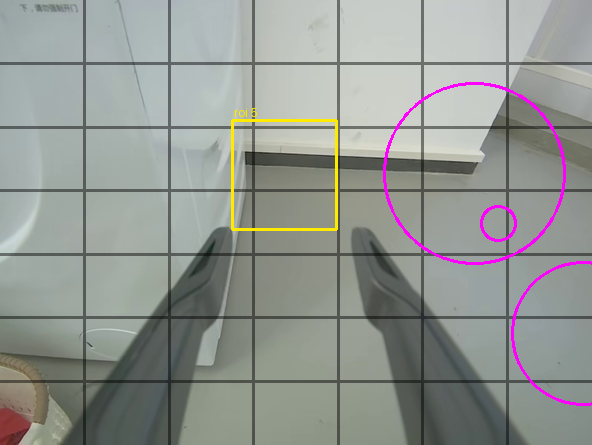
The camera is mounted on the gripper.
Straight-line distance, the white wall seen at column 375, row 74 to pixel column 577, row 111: 106.0 centimetres.
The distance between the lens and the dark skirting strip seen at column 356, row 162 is 91.0 centimetres.
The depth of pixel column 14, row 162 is 22.6 centimetres.
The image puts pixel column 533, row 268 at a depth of 68.1 centimetres.
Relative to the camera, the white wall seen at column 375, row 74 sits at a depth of 74.9 centimetres.
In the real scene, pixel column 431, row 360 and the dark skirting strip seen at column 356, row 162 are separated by 88.1 centimetres, point to point.
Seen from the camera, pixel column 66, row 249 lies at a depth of 26.5 centimetres.
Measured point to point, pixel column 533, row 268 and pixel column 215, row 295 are 81.4 centimetres apart.
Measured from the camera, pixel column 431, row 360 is 6.7 centimetres away.
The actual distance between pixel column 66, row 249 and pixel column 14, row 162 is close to 8.3 centimetres.
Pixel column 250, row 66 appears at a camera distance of 74.1 centimetres.
